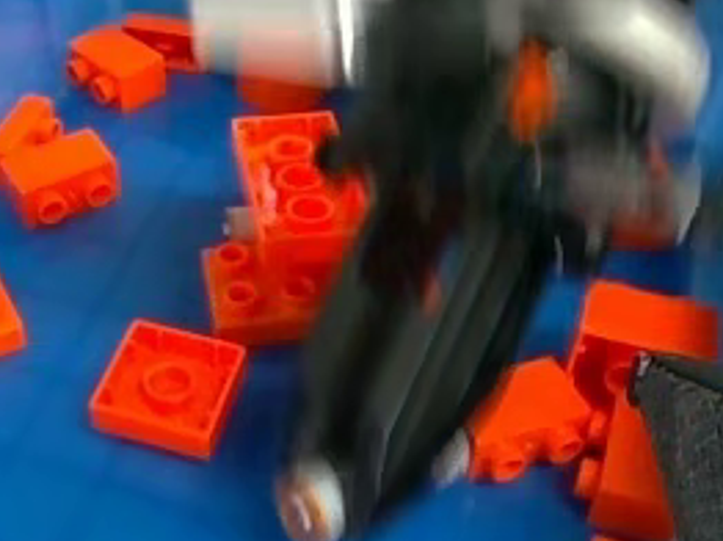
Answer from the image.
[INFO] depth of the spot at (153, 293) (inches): 11.5
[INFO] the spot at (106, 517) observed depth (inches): 9.5
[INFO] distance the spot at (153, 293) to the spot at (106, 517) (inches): 2.8
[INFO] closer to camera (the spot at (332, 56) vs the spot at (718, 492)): spot at (718, 492)
